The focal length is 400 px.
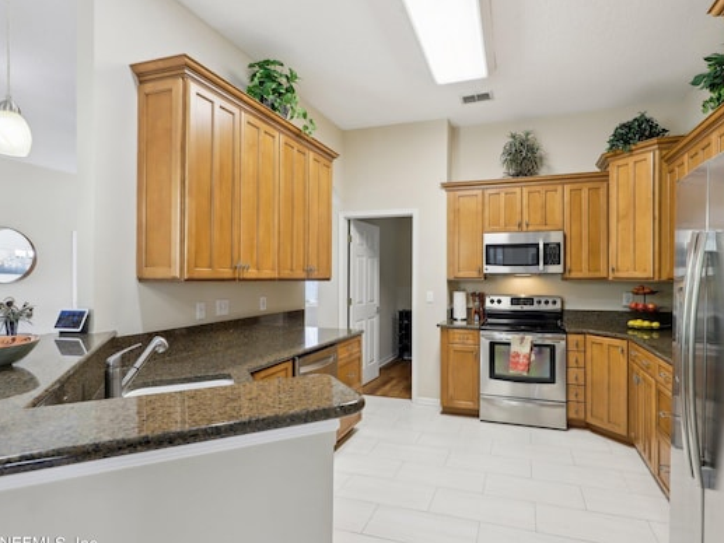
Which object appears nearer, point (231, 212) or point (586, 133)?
point (231, 212)

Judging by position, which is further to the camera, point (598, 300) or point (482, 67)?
point (598, 300)

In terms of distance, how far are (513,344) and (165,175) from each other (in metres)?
3.07

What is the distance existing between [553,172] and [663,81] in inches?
46.4

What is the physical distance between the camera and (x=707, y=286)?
1.21 m

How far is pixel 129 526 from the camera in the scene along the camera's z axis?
0.71 metres

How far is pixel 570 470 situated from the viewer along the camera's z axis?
9.03 ft

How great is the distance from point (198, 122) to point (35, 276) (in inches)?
167

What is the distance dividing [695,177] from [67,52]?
406 cm

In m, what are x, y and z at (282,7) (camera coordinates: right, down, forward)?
(-0.50, -1.70, 2.65)

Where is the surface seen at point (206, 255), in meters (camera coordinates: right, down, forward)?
(-0.88, -0.09, 2.37)

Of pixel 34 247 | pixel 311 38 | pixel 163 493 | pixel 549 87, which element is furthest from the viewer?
pixel 34 247

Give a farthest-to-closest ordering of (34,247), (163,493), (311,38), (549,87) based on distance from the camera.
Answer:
(34,247) → (549,87) → (311,38) → (163,493)

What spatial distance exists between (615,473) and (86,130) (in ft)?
12.7

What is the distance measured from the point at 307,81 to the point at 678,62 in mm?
3060

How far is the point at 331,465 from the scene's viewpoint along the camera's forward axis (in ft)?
2.77

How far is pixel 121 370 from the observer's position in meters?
1.77

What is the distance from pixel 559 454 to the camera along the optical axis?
9.94ft

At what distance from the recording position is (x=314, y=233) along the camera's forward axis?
3.52 meters

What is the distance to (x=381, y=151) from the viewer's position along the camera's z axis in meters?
4.63

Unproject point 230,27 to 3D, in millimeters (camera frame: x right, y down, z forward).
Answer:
(-908, -1708, 2897)

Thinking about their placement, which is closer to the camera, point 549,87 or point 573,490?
point 573,490

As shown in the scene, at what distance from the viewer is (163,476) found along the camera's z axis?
73 centimetres
